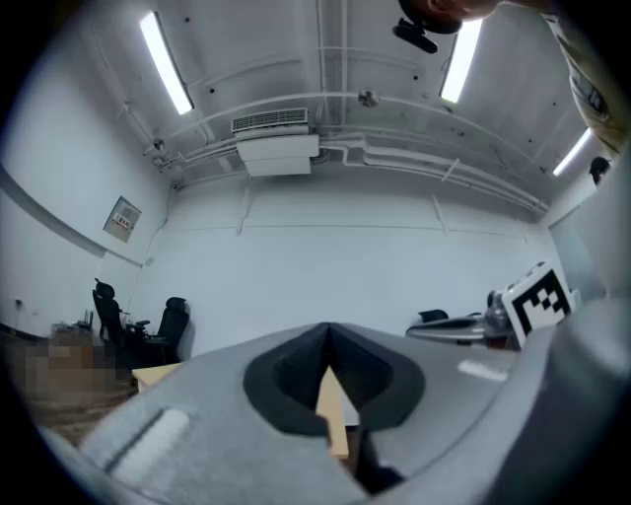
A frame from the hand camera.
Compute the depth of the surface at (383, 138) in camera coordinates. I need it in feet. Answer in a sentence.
The camera sees the surface at (383, 138) at a depth of 5.1 ft.

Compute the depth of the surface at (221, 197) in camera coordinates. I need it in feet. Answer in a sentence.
The camera sees the surface at (221, 197) at a depth of 6.3 ft.

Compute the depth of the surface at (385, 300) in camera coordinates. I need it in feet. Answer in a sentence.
The camera sees the surface at (385, 300) at a depth of 4.3 ft.

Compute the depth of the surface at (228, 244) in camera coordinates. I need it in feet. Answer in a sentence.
The camera sees the surface at (228, 244) at a depth of 5.3 ft.

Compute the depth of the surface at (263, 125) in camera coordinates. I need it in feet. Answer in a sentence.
The camera sees the surface at (263, 125) at a depth of 3.9 ft.

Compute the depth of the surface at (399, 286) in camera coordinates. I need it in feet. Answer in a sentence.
The camera sees the surface at (399, 286) at a depth of 4.4 ft.

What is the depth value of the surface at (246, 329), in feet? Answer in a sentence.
The camera sees the surface at (246, 329) at a depth of 4.1 ft.

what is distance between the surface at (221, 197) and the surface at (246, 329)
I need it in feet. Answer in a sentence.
The actual distance between the surface at (221, 197) and the surface at (246, 329) is close to 6.1 ft.

